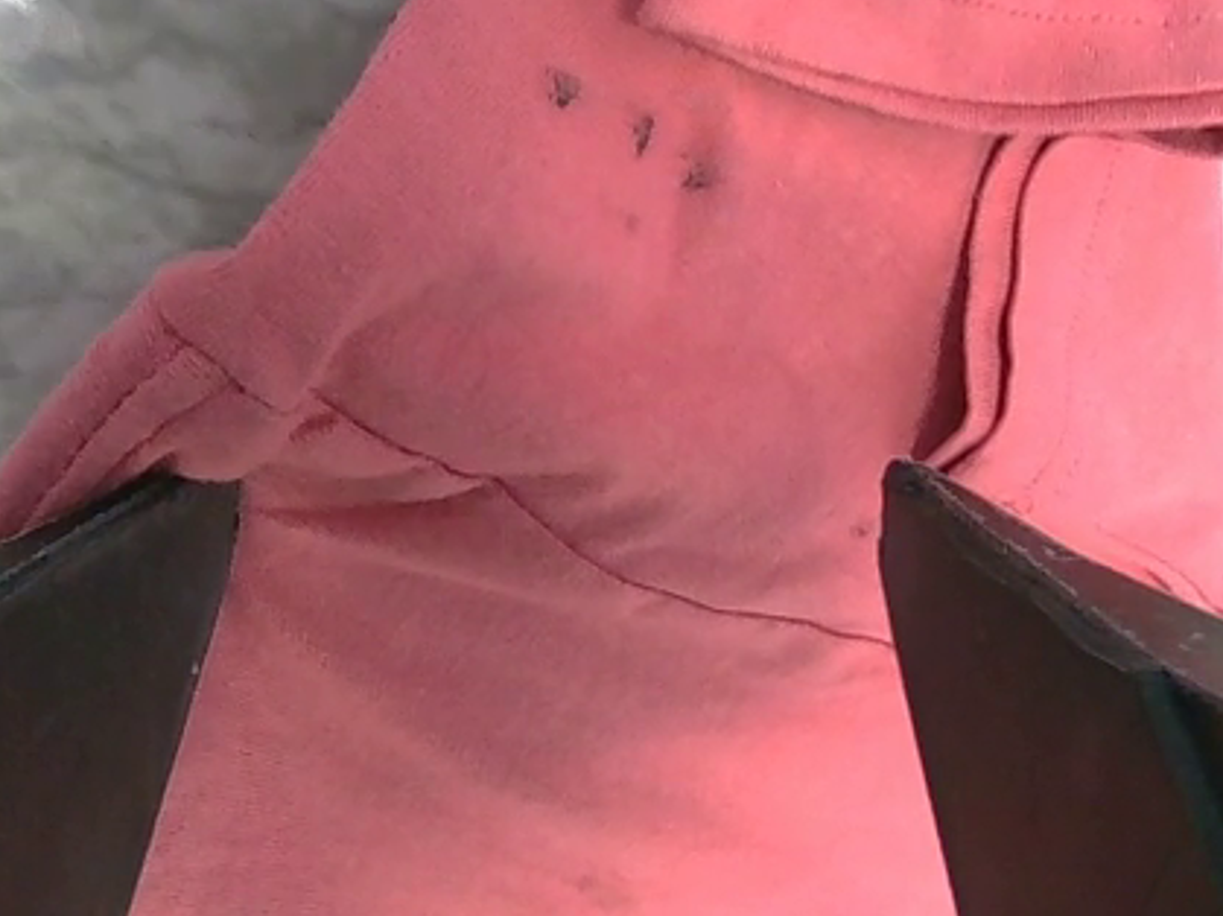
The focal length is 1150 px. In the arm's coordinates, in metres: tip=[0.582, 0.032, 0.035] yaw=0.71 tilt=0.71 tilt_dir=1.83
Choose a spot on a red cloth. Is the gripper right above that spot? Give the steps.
Red cloth: at (777, 156)
Where the gripper would land: (529, 459)
Offset right in the image ≈ 0.037 m
Offset up in the image ≈ 0.040 m
Image right, in the arm's axes = (cos(yaw), sin(yaw)) = (cos(0.71), sin(0.71)) = (0.758, 0.652)
Image up, in the arm's axes = (-sin(yaw), cos(yaw)) = (-0.652, 0.758)
Move = offset right × image right + offset up × image up = 0.037 × (0.758, 0.652) + 0.040 × (-0.652, 0.758) = (0.002, 0.054) m
Target = tip + move = (0.582, 0.032) + (0.002, 0.054) = (0.584, 0.086) m
Length of the move = √(0.002² + 0.054²) = 0.054 m
Lined up (within 0.02 m)? 0.054 ≥ 0.02, so no
